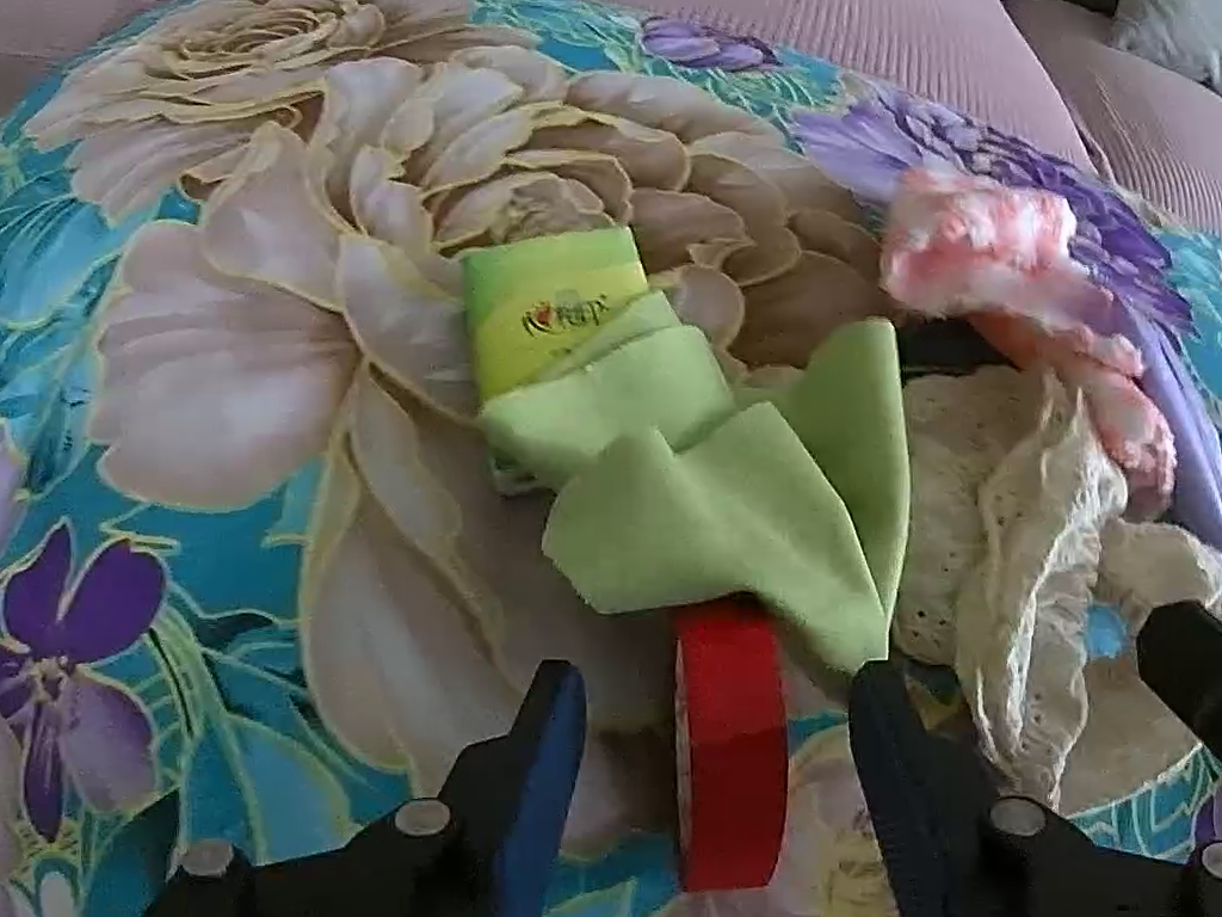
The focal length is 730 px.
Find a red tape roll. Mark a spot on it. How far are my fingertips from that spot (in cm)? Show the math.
Where the fingertips would meet: at (709, 685), depth ≈ 13.1 cm
Red tape roll: at (733, 746), depth ≈ 10.7 cm
Forward = object depth - fingertip depth = 10.7 - 13.1 = -2.4 cm
Right of the fingertips ≈ 0.4 cm
Down from the fingertips ≈ 0.4 cm
Straight-line distance = sqrt(forward^2 + right^2 + down^2) = sqrt((-2.4)^2 + 0.4^2 + 0.4^2) = 2.5 cm
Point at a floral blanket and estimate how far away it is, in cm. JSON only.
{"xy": [116, 413], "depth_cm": 15.0}
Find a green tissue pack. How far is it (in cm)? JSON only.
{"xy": [551, 309], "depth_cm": 17.0}
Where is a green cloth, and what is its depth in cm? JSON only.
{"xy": [739, 494], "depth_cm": 13.4}
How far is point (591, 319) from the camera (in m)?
0.170
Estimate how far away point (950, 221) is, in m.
0.185
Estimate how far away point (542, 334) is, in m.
0.167
